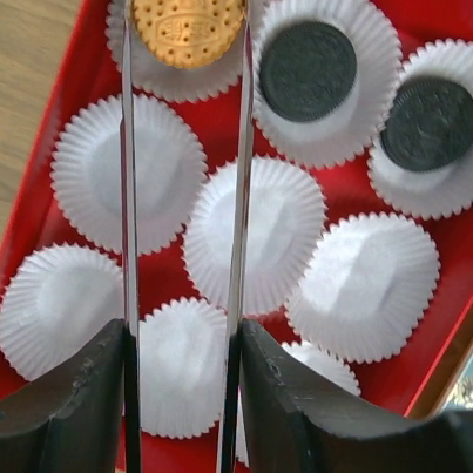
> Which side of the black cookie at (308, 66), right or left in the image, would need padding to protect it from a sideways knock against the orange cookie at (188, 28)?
left
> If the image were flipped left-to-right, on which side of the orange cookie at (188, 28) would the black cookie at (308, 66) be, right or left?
left
